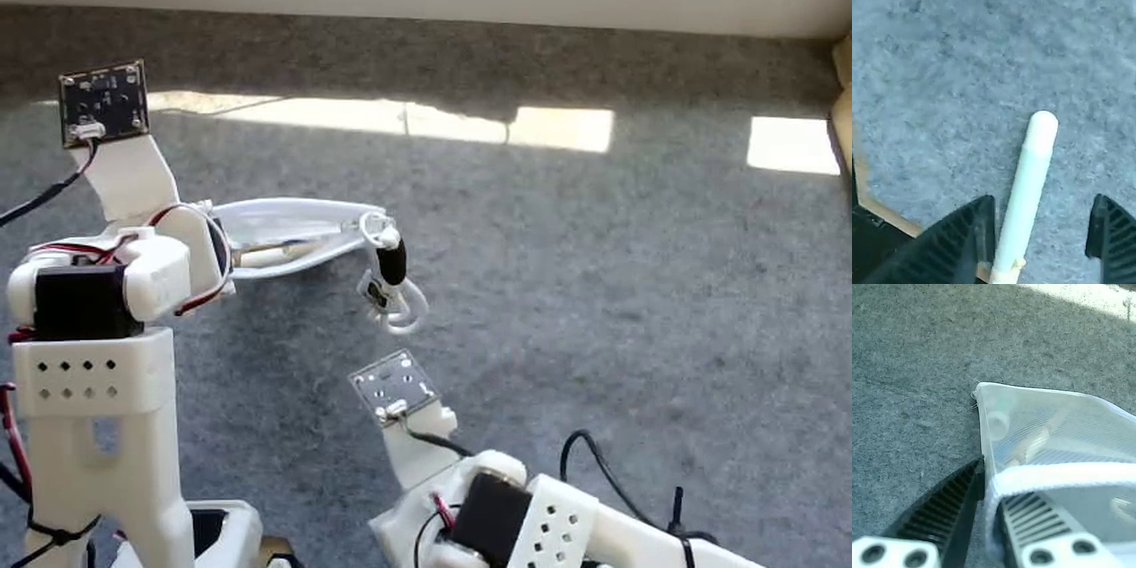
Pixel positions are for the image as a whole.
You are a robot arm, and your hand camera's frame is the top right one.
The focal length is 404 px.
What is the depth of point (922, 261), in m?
0.097
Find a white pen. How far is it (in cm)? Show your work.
Pixel: (1026, 179)
Edges: (1002, 228), (1030, 235)
Apparent span = √((1030 − 1002)² + (235 − 228)²) = 29 px
True span ≈ 1.2 cm
Depth = focal length × true span / apparent span = 404 × 1.2 / 29 = 16.7 cm
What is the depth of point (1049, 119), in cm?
15.9
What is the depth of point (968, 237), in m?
0.110
